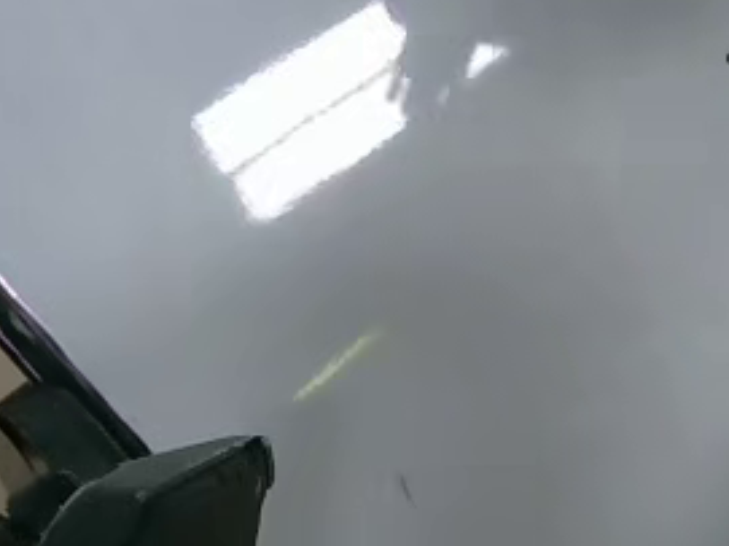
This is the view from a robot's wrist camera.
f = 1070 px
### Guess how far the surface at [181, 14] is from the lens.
14.5 centimetres

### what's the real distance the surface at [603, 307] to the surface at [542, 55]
3.8 centimetres

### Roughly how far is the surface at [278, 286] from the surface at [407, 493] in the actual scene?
3.1 centimetres

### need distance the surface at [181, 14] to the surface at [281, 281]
3.7 centimetres

